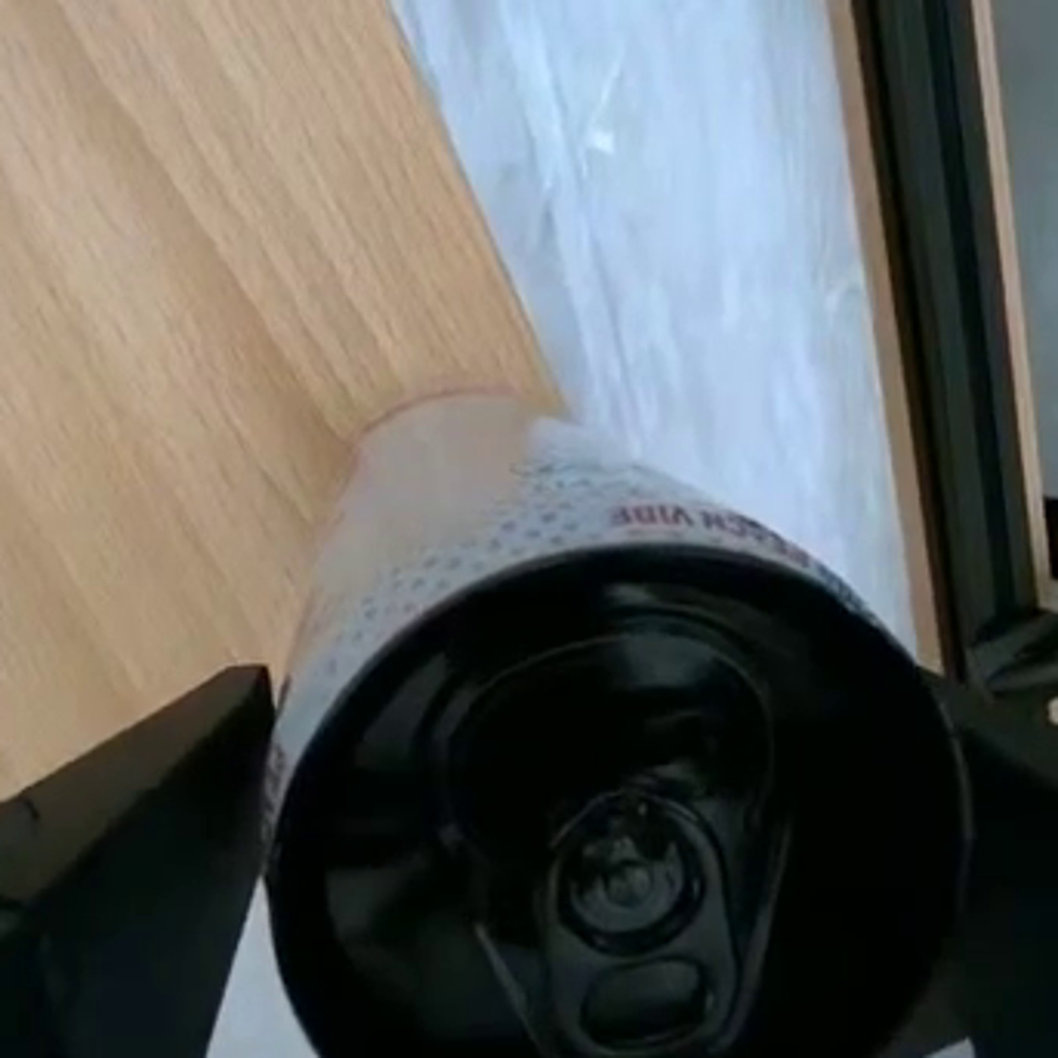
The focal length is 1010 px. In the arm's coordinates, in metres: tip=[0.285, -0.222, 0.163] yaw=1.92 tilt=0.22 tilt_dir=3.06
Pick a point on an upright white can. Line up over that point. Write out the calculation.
Upright white can: at (615, 806)
Spot straight below the gripper: (559, 726)
Error right in the image ≈ -0.001 m
Error up in the image ≈ 0.005 m (measured parallel to the ground, though from here the point appears below the landing spot)
Image right, in the arm's axes = (cos(yaw), sin(yaw)) = (cos(1.92), sin(1.92)) = (-0.342, 0.940)
Image up, in the arm's axes = (-sin(yaw), cos(yaw)) = (-0.940, -0.342)
Move = error right × image right + error up × image up = -0.001 × (-0.342, 0.940) + 0.005 × (-0.940, -0.342) = (-0.004, -0.003) m
Goal = tip + move = (0.285, -0.222) + (-0.004, -0.003) = (0.281, -0.225) m
Distance to move = √((-0.004)² + (-0.003)²) = 0.005 m
Lined up already (within 0.02 m)? 0.005 < 0.02, so yes
